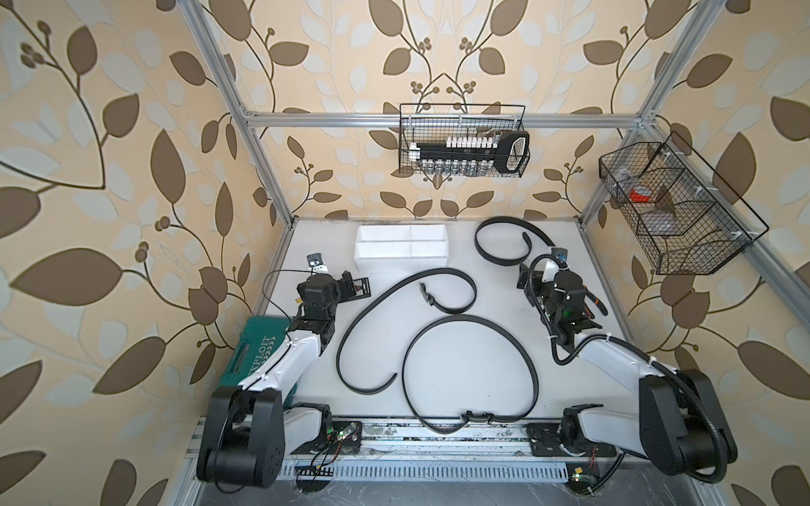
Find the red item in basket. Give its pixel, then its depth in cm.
(643, 198), 83.3 cm
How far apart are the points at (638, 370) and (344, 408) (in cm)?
69.2
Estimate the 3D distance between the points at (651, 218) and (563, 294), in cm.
37.1
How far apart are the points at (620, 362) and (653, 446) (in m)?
0.12
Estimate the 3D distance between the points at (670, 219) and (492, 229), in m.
0.54
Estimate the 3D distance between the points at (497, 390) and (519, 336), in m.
0.17
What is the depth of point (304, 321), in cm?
66.4
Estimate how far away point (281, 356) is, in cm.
52.7
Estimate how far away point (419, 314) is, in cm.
97.9
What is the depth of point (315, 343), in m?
0.60
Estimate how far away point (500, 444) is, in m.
0.76
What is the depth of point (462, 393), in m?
0.82
